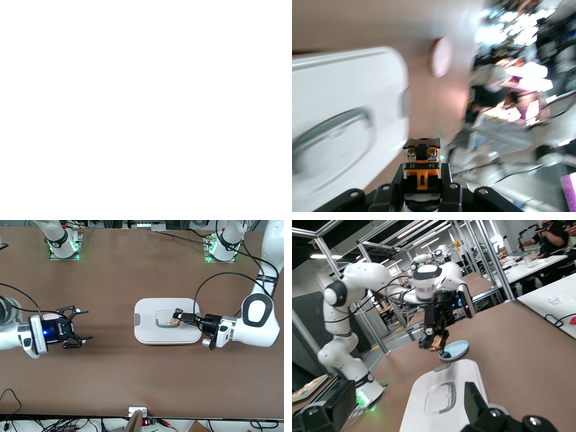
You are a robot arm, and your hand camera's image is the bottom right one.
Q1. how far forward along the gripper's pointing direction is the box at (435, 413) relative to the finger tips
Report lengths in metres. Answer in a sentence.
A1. The axial distance from the jaws to the box at (435, 413) is 0.255 m.

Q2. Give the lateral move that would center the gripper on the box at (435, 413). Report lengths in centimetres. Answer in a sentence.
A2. With respect to the gripper tips, the lateral displacement of the box at (435, 413) is 4.1 cm right.

